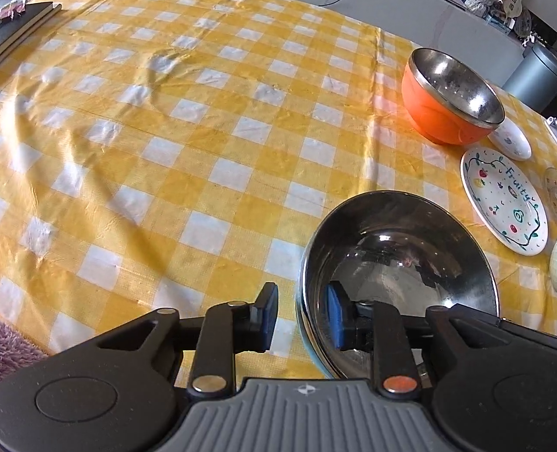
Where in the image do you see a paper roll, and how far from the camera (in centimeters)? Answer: Not in frame
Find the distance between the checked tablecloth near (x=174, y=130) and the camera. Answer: 27.3 cm
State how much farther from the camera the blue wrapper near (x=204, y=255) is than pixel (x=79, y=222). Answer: Not in this picture
